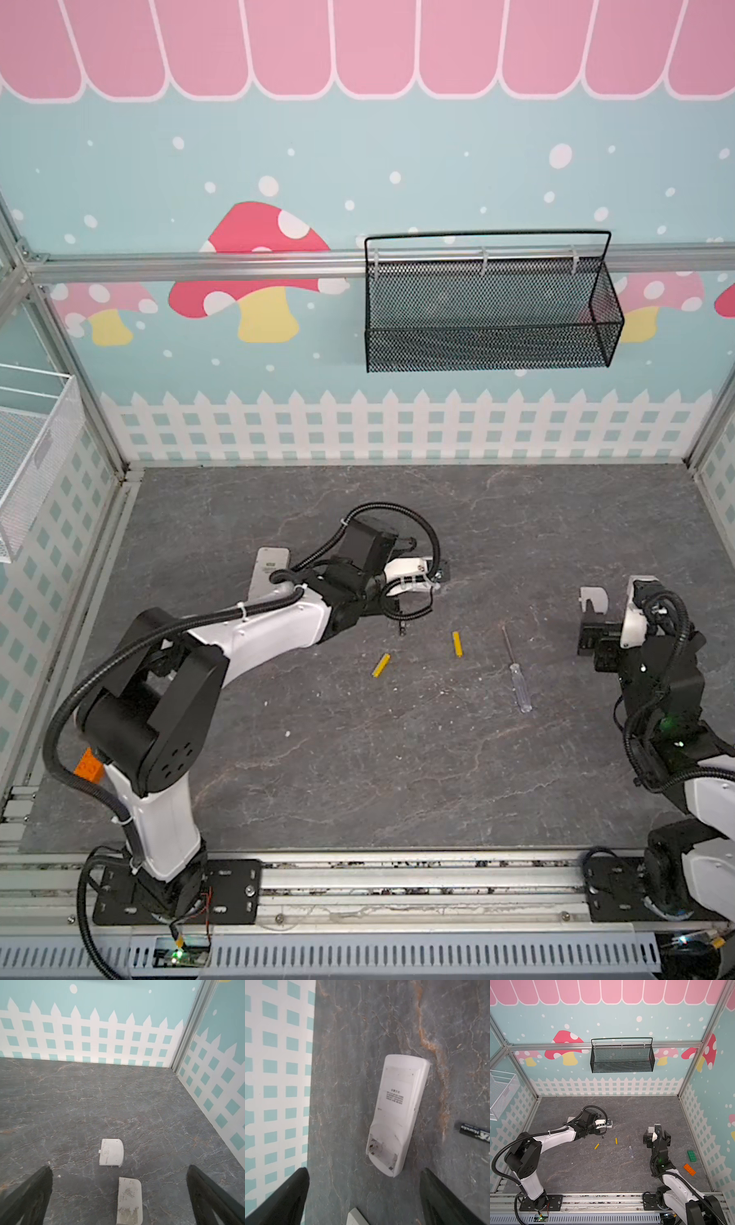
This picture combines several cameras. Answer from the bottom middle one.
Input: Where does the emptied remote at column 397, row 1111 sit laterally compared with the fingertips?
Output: 4.6 cm right.
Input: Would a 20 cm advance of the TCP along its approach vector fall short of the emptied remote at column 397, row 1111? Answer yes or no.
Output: No.
